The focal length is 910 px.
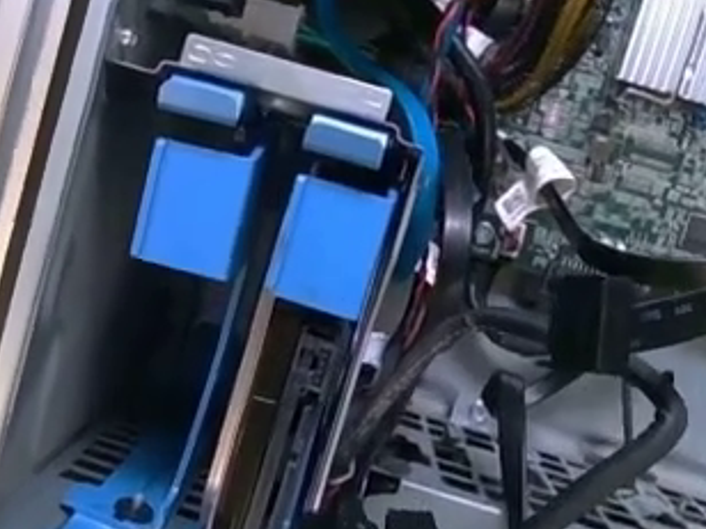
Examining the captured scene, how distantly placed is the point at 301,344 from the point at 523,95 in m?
0.11

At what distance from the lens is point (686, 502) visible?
1.050ft

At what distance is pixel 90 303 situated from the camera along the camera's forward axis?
0.23 m

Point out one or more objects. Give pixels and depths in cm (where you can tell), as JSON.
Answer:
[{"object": "disk", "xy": [278, 443], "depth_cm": 19.7}, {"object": "looping black wire", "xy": [622, 454]}, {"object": "drive cage", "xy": [244, 65], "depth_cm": 18.4}]

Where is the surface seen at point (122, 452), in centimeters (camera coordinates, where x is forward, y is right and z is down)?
(26.9, -6.9, 5.7)

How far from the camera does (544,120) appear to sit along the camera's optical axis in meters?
0.32

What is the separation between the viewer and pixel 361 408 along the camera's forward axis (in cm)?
22.6

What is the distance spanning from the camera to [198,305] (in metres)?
0.33

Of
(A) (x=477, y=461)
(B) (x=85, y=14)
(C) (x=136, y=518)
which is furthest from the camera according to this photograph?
(A) (x=477, y=461)

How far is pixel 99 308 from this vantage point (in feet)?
0.79

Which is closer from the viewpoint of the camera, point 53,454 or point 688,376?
point 53,454

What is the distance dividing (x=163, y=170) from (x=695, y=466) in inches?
9.70

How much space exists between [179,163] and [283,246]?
0.03m

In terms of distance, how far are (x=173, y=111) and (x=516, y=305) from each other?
181mm

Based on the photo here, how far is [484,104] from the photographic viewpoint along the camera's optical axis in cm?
24.3

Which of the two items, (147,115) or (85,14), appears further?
(147,115)

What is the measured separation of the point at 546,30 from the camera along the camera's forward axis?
0.817 feet

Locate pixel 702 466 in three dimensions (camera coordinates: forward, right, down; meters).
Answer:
(0.343, 0.129, 0.075)
